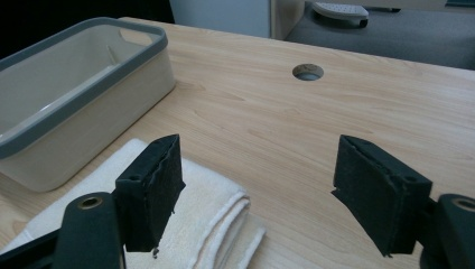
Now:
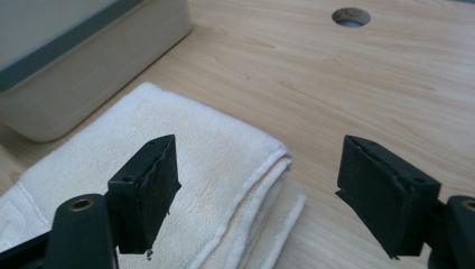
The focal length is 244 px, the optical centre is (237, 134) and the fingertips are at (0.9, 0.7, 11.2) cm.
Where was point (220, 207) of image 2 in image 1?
[192, 242]
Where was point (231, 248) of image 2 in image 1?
out of view
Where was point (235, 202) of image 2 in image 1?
[204, 237]
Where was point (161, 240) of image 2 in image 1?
out of view
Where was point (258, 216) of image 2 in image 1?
[222, 248]
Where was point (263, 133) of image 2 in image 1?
[227, 180]
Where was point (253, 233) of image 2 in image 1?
[219, 262]
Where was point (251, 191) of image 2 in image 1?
[216, 227]
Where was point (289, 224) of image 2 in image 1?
[250, 253]
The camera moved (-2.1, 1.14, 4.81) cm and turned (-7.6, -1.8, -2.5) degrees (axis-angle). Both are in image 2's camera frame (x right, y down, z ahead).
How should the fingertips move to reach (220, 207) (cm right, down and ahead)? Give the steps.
Same point in image 1: (192, 242)
Lens distortion: small
Without the rotation = (192, 242) rotated by (7.6, 1.8, 2.5) degrees = (198, 203)
Parallax in x = 198 - 220 = -22 px
Pixels from centre = 198 - 237 = -39 px
Depth = (focal length * move right - pixels from centre * move ahead) / parallax = (244 * (-2.1) - (-39) * 4.81) / (-22) = (-512.4 - (-187.59)) / (-22) = -324.81 / (-22) = 14.8 cm
Right of the camera = (x - centre x) * depth / focal length = (220 - 237) * 14.8 / 244 = -1.0 cm
Down from the camera = (y - centre y) * depth / focal length = (207 - 134) * 14.8 / 244 = 4.4 cm
Offset = (right, down, depth) - fingertips = (-1.0, 4.4, 14.8) - (0.9, 0.7, 11.2) = (-1.9, 3.7, 3.6) cm
Would the fingertips close on that exact spot? no
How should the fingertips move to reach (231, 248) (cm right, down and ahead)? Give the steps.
Same point in image 1: out of view, so can't triangulate
Estimated depth ~ 13.6 cm
Right of the camera = (x - centre x) * depth / focal length = (231 - 237) * 13.6 / 244 = -0.3 cm
Down from the camera = (y - centre y) * depth / focal length = (248 - 134) * 13.6 / 244 = 6.4 cm
Offset = (right, down, depth) - fingertips = (-0.3, 6.4, 13.6) - (0.9, 0.7, 11.2) = (-1.2, 5.7, 2.4) cm
Would the fingertips close on that exact spot? no
